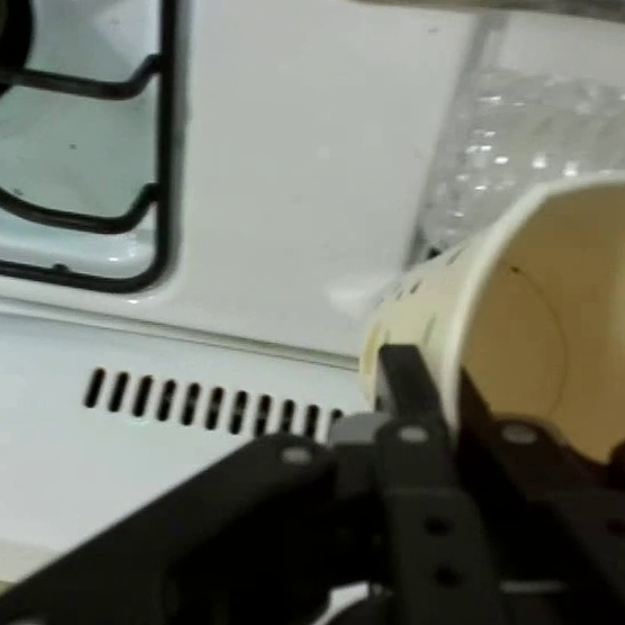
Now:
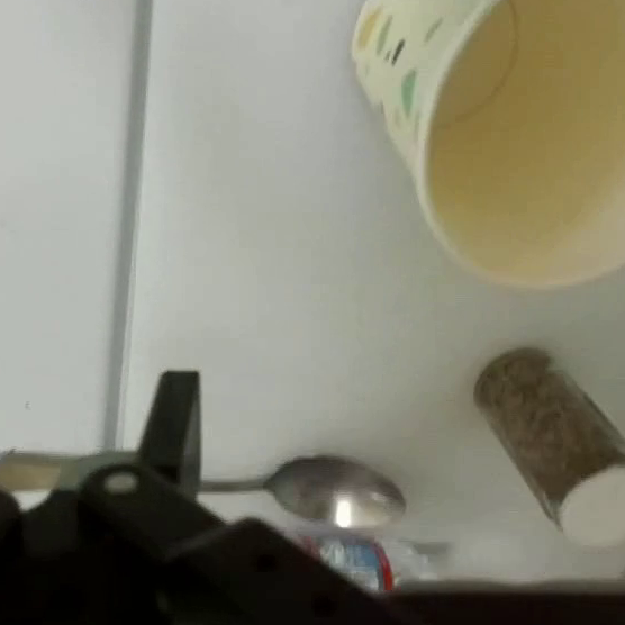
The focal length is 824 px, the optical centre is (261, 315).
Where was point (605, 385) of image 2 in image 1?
out of view
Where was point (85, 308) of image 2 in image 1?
out of view
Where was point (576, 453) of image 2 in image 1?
out of view
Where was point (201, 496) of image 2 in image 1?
out of view
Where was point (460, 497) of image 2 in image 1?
out of view
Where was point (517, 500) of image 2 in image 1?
out of view
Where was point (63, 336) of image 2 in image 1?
out of view
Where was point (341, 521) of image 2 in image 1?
out of view
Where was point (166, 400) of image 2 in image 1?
on the gripper
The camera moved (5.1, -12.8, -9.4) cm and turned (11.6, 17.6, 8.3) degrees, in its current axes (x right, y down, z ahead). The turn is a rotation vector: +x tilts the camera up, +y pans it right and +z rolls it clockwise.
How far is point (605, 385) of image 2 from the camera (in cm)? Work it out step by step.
Match in image 1: out of view, so can't triangulate
Depth ≈ 39.8 cm
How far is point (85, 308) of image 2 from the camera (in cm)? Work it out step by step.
Match in image 1: out of view, so can't triangulate
Depth ≈ 34.4 cm
